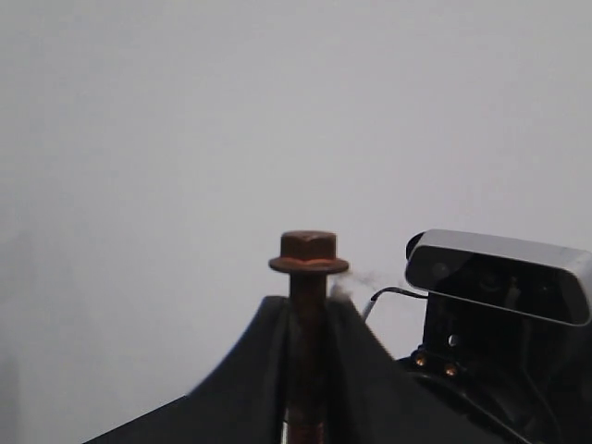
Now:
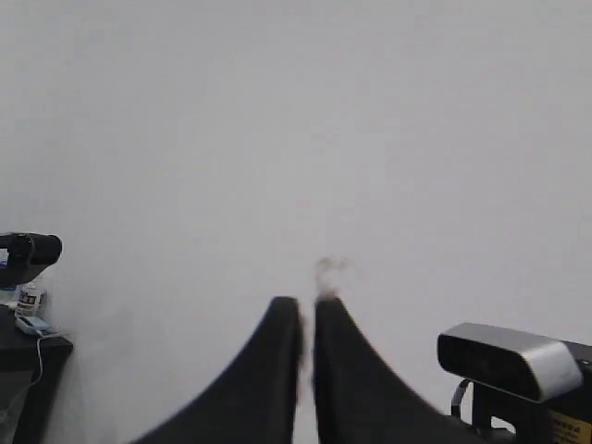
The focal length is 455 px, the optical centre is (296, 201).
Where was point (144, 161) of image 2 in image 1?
[41, 67]
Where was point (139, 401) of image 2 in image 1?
[43, 333]
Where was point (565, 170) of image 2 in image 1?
[495, 100]
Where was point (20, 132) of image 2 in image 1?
out of view
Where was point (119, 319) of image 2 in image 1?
[17, 247]
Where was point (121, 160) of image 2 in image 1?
[13, 64]
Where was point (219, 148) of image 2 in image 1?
[132, 56]
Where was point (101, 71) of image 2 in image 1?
out of view
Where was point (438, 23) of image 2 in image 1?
out of view
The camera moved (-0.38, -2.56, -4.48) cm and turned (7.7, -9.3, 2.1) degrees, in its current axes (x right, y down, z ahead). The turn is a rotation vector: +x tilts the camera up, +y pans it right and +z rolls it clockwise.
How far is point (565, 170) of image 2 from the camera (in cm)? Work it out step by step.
In image 1: (495, 100)
Lens distortion: small
Corrected for the turn = (495, 100) rotated by (-7.7, 9.3, -2.1) degrees = (582, 148)
Shift in y = 148 − 170 = -22 px
Pixels from centre = 148 − 201 = -53 px
Depth = (focal length × move down − pixels from centre × move ahead) / shift = (455 × (-2.56) − (-53) × (-4.48)) / (-22) = (-1164.8 − 237.44) / (-22) = -1402.24 / (-22) = 63.7 cm
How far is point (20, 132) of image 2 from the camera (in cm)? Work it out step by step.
In image 1: out of view, so can't triangulate
Depth by eye ≈ 112.7 cm
